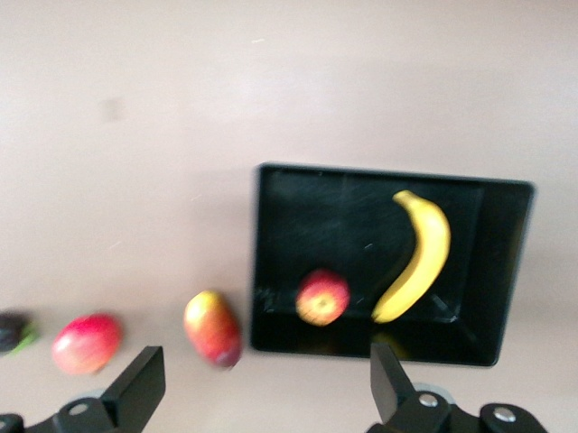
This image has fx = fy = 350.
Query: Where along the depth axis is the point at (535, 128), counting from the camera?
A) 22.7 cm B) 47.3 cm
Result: B
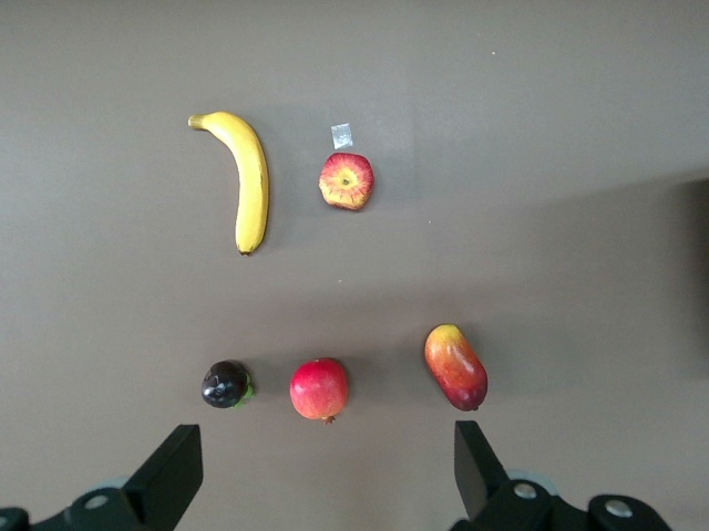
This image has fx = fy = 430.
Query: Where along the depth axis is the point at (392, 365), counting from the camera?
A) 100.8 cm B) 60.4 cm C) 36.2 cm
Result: B
